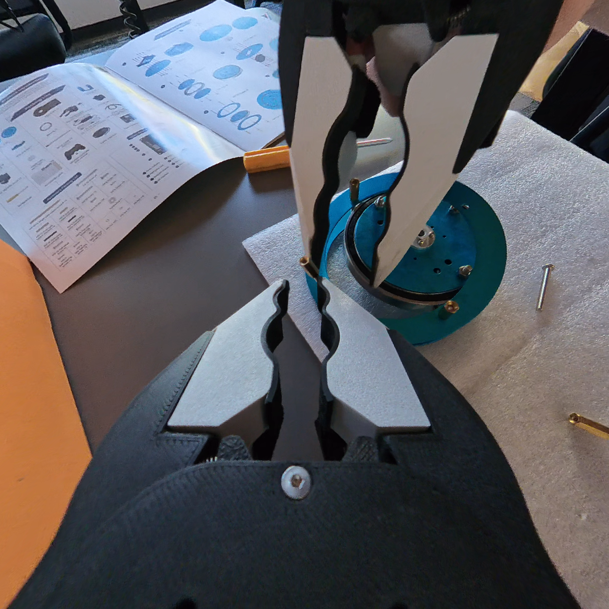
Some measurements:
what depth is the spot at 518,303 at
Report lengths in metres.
0.169
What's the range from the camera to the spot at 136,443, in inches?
2.4
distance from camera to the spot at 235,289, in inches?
7.4
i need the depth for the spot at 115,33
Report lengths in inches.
80.8
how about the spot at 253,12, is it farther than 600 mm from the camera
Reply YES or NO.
NO
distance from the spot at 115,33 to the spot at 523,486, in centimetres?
339.1
